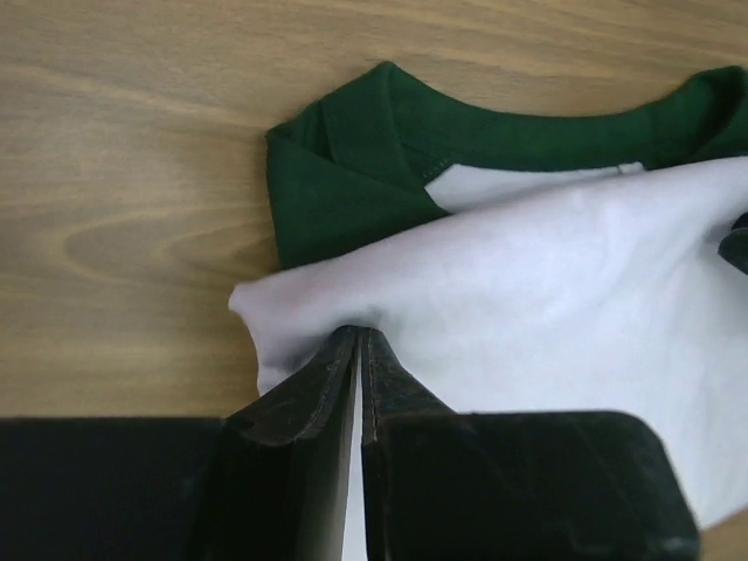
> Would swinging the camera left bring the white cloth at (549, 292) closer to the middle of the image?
no
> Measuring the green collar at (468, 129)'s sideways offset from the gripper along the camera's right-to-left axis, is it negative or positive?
negative
